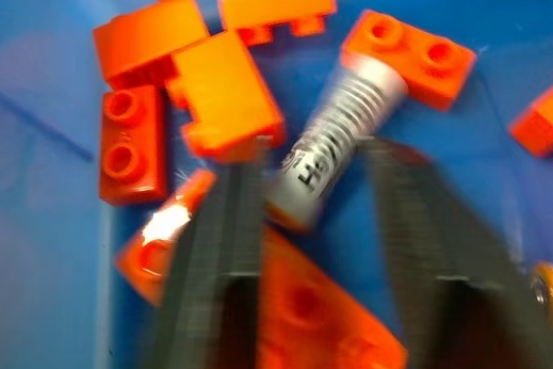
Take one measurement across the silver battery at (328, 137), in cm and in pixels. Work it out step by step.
Actual span ≈ 5.2 cm
Edges: (274, 213), (383, 62)
Span in pixels = √((383 − 274)² + (213 − 62)²) = 186 px
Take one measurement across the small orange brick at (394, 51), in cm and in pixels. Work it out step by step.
Actual span ≈ 3.5 cm
Edges: (351, 31), (463, 84)
Span in pixels = √((463 − 351)² + (84 − 31)²) = 124 px
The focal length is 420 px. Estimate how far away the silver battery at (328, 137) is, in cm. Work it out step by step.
Depth = focal length × actual span ÷ span in pixels = 420 × 5.2 ÷ 186 = 11.7 cm
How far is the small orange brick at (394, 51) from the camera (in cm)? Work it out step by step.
Depth = focal length × actual span ÷ span in pixels = 420 × 3.5 ÷ 124 = 11.9 cm
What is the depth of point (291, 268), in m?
0.096
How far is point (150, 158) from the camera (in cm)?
11.7
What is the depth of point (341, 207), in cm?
11.4
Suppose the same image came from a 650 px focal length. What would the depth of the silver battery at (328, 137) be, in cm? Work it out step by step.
Depth = focal length × actual span ÷ span in pixels = 650 × 5.2 ÷ 186 = 18.2 cm
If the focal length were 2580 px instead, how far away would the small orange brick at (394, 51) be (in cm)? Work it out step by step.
Depth = focal length × actual span ÷ span in pixels = 2580 × 3.5 ÷ 124 = 72.8 cm
